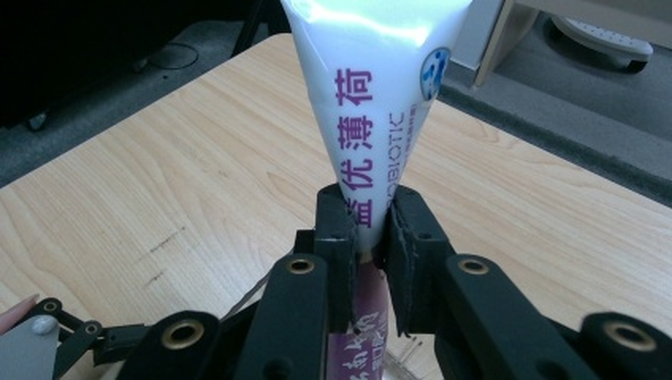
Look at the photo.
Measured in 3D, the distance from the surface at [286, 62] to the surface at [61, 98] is 118.8 cm.
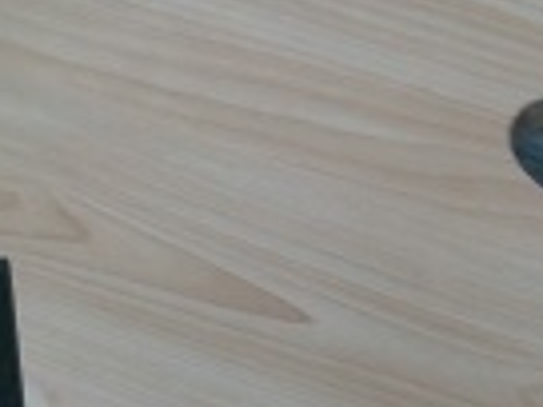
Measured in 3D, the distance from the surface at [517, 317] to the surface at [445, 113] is 8.3 cm.
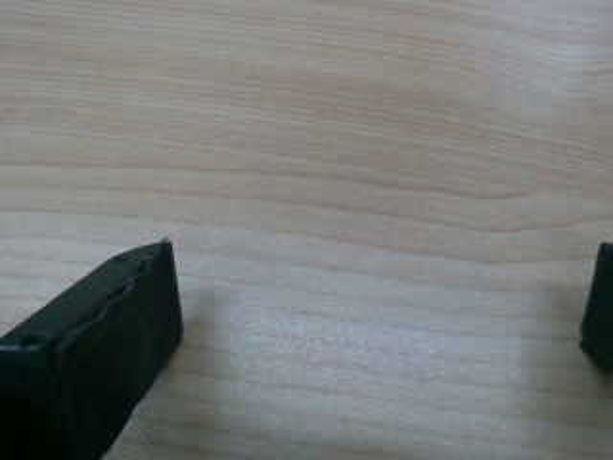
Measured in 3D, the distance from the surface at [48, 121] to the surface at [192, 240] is 6.4 cm.
